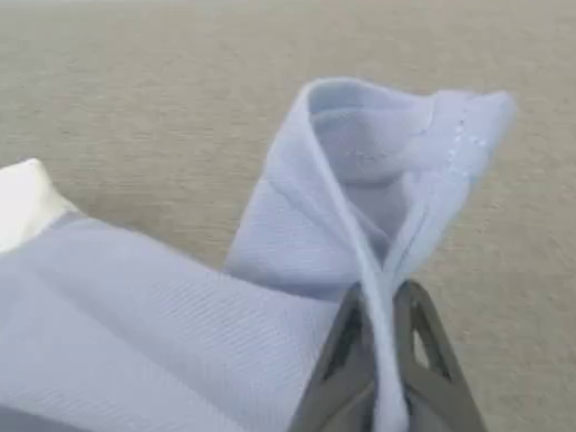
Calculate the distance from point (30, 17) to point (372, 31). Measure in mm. 252 millimetres
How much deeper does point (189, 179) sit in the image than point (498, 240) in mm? 54 millimetres
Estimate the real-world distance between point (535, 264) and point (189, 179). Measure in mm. 180 millimetres
